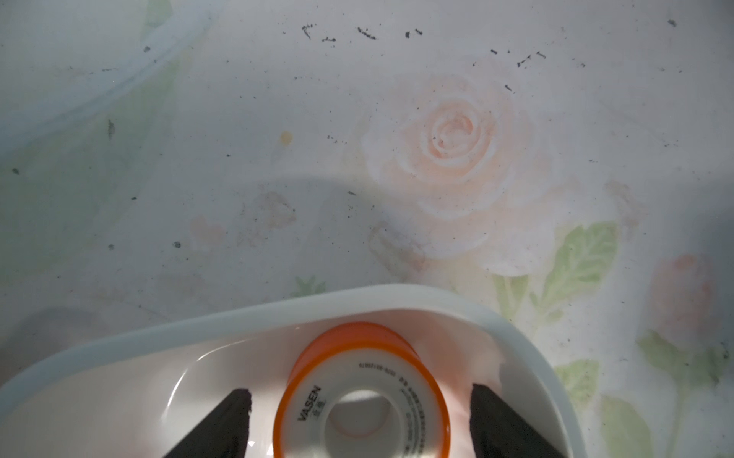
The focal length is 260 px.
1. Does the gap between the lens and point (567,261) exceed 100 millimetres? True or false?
true
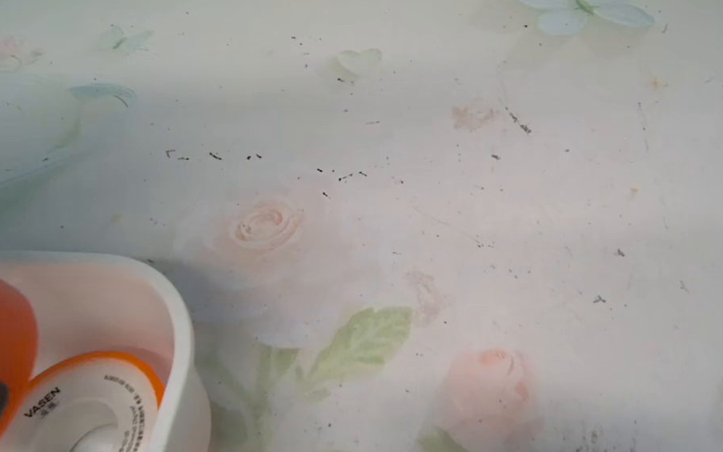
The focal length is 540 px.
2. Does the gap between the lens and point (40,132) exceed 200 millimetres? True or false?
true
